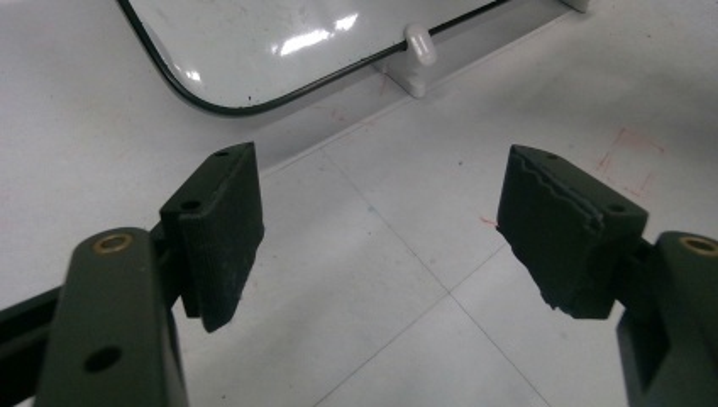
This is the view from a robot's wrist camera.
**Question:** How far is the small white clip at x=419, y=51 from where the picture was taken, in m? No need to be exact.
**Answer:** Somewhere near 0.19 m.

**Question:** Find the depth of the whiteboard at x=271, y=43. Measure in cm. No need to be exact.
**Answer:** Roughly 16 cm.

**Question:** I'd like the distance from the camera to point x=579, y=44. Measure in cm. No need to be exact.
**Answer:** Roughly 25 cm from the viewpoint.

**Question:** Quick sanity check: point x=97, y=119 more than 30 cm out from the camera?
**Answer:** No.

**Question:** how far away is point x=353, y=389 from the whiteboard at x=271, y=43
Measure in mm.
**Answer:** I'd say 142 mm.

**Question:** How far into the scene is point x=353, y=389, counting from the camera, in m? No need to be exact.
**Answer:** 0.13 m from the camera.

